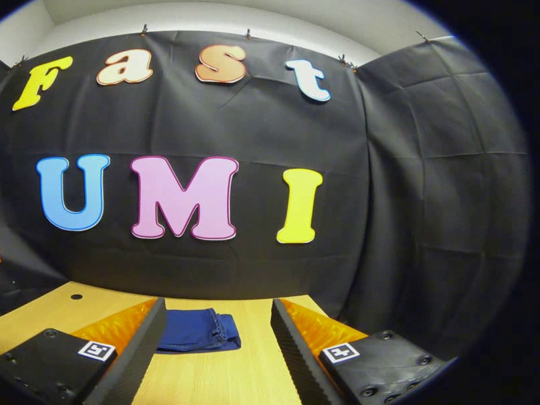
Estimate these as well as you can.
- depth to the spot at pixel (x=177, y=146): 26 in.
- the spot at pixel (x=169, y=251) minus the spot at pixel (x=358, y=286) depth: -9 in.
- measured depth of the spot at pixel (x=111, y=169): 23 in.
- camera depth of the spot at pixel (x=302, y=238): 32 in.
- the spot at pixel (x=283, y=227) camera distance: 31 in.
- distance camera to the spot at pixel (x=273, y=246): 31 in.
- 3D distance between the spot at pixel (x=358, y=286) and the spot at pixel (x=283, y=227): 21 in.
